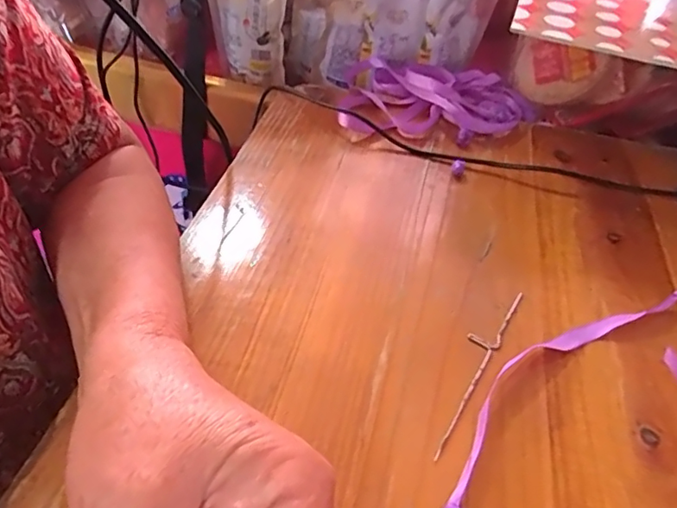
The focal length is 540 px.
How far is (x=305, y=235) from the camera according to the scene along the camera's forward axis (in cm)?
34.3

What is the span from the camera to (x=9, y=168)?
0.253 metres

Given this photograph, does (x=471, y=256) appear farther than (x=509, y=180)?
No

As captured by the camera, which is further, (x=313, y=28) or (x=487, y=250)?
(x=313, y=28)

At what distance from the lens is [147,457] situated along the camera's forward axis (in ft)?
0.441

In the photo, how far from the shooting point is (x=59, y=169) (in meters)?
0.281

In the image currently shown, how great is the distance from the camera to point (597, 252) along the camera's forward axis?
0.362m

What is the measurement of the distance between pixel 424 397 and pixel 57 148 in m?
0.228

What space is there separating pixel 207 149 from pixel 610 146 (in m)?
0.396

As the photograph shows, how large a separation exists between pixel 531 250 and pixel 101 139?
274mm

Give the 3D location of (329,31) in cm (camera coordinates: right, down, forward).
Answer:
(-0.9, -21.7, 52.6)

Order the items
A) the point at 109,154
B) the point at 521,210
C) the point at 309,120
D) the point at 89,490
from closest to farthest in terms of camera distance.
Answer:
the point at 89,490 → the point at 109,154 → the point at 521,210 → the point at 309,120

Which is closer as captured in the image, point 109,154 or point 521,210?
point 109,154

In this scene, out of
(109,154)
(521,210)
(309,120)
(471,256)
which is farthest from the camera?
(309,120)

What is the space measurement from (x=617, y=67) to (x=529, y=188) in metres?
0.157

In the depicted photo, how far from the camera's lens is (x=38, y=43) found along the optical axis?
10.05 inches

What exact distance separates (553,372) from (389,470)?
4.15 inches

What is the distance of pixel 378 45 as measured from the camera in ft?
1.730

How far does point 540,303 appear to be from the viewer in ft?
1.066

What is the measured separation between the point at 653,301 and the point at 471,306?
108mm

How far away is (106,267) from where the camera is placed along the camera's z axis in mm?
235

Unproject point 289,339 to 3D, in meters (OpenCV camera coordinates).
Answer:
(-0.026, 0.046, 0.286)

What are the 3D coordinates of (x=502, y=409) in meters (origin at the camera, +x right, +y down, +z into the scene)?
(0.078, 0.074, 0.264)
